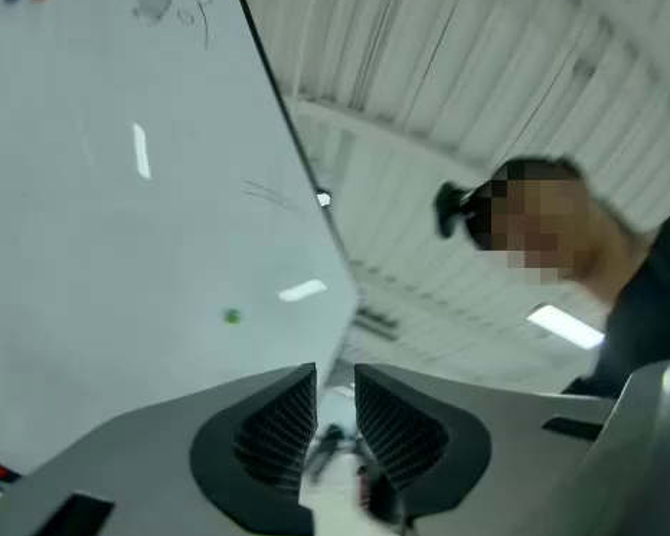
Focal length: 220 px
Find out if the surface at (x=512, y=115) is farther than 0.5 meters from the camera yes
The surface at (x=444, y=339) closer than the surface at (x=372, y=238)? no
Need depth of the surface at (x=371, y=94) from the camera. 1.288 meters
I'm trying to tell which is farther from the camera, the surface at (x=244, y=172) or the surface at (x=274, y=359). the surface at (x=274, y=359)
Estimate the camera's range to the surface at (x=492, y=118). 1.094 meters
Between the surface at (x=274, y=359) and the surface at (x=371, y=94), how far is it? 1.720 meters
